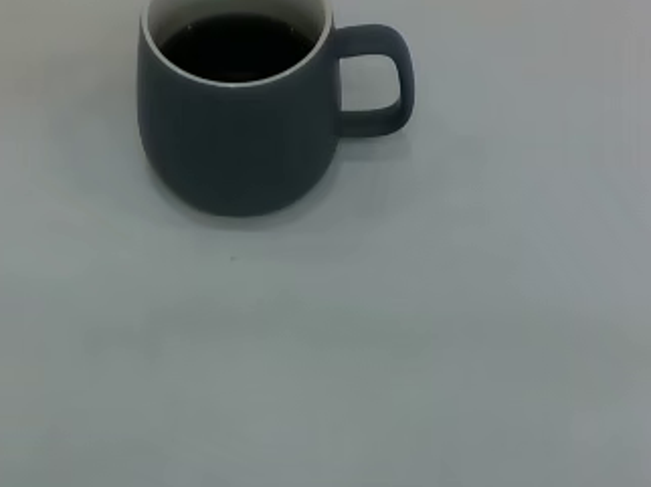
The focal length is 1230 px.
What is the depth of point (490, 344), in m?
0.55
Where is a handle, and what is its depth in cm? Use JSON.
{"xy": [373, 39], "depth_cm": 55.5}
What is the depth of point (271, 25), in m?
0.57
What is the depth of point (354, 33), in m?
0.55
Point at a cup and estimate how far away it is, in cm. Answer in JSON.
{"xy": [243, 120], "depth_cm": 52.1}
